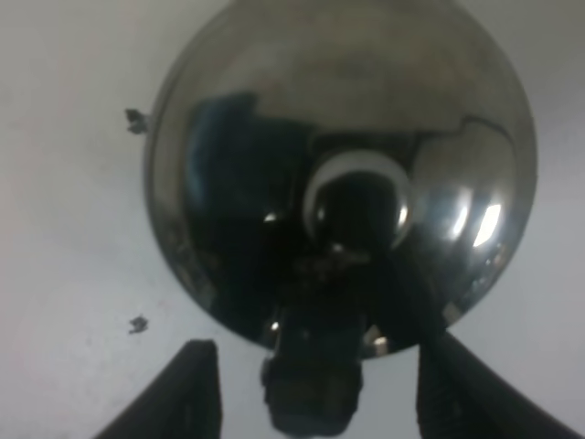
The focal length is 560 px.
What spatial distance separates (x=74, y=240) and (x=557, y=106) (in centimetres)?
18.7

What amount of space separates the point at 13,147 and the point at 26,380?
91 mm

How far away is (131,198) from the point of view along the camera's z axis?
0.686ft

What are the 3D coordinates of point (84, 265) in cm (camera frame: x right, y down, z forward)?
(-8.0, 1.7, 21.3)

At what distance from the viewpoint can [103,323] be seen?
21.8cm

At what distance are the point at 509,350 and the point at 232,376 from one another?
11.3 centimetres

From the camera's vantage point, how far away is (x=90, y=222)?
8.27 inches

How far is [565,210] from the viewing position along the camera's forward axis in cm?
21.8

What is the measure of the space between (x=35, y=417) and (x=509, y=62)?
8.98 inches

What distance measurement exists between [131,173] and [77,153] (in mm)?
20

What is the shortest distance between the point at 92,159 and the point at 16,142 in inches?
1.06

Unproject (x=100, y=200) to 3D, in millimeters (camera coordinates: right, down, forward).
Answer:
(-72, -7, 209)

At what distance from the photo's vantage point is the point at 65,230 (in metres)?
0.21

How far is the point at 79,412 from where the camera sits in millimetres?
225

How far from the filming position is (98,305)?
0.711 ft

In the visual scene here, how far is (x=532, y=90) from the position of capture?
0.682 feet

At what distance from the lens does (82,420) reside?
22.6 cm

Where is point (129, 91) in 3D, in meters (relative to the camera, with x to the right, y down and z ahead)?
(-0.059, -0.046, 0.201)
